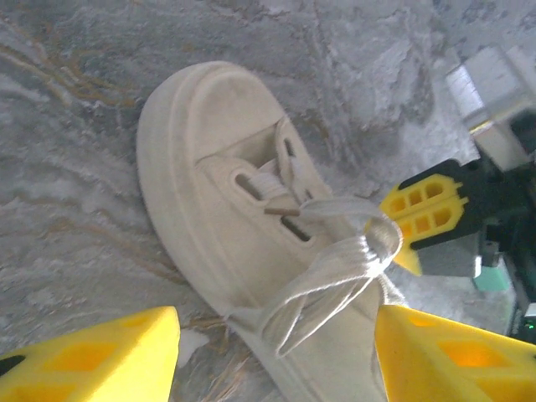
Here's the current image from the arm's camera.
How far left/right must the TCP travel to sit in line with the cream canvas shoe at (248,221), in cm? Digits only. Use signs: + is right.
-1.4

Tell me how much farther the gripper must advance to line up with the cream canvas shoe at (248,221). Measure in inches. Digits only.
2.8

